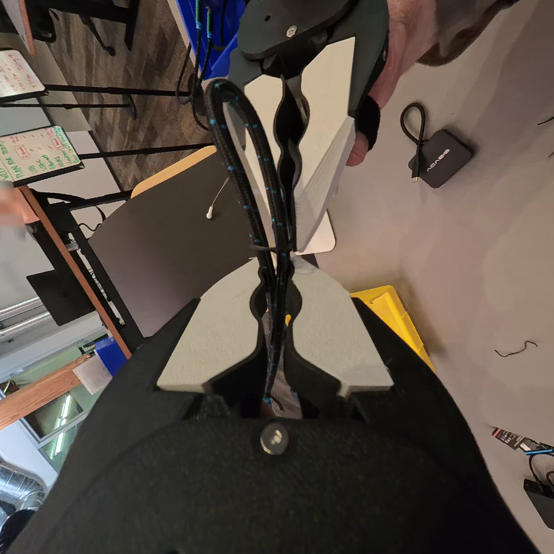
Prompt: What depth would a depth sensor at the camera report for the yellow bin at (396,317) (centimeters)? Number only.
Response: 46.1

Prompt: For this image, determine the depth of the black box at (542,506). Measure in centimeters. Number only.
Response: 50.3

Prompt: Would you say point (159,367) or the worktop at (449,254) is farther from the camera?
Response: worktop at (449,254)

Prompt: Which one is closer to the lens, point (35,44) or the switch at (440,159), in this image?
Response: switch at (440,159)

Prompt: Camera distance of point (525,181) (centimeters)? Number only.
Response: 30.0

